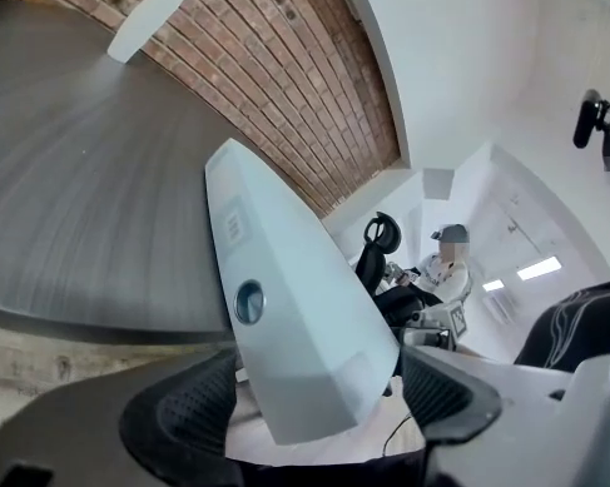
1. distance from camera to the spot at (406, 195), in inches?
50.5 in
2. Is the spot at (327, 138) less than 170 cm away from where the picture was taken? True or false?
true
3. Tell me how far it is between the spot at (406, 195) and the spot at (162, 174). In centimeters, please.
145.9 cm
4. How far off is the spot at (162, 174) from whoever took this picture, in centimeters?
18.3 cm
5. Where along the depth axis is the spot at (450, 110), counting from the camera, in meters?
0.844 m
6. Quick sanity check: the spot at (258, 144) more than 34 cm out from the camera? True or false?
true
